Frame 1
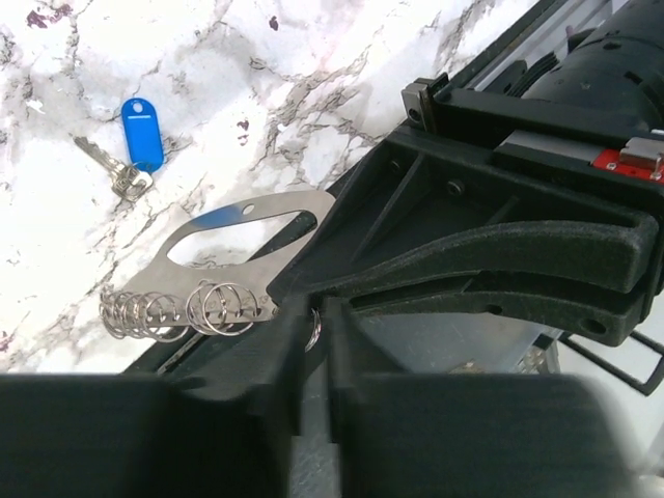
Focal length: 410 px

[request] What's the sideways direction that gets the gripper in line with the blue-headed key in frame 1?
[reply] left
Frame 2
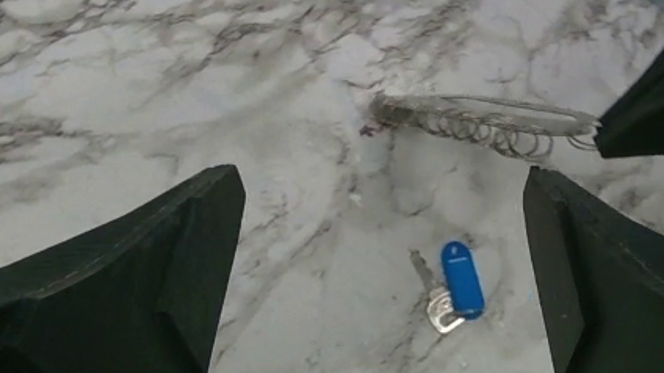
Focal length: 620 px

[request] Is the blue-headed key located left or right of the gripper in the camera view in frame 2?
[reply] right
